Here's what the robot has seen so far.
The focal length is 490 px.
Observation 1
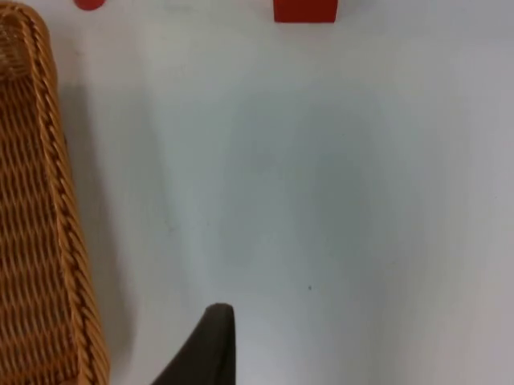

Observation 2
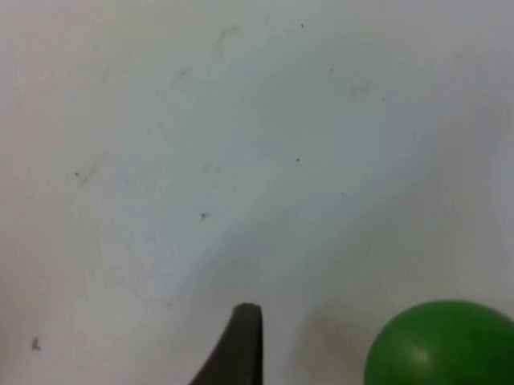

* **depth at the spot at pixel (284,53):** 6.6 in
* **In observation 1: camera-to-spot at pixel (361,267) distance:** 14.0 in
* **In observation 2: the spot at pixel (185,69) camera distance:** 6.4 in
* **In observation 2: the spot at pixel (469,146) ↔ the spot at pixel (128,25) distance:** 4.7 in
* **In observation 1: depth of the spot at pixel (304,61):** 15.5 in
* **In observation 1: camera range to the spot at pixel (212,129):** 15.2 in
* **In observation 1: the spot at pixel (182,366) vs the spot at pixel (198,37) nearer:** the spot at pixel (182,366)
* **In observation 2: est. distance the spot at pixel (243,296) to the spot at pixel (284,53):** 3.3 in
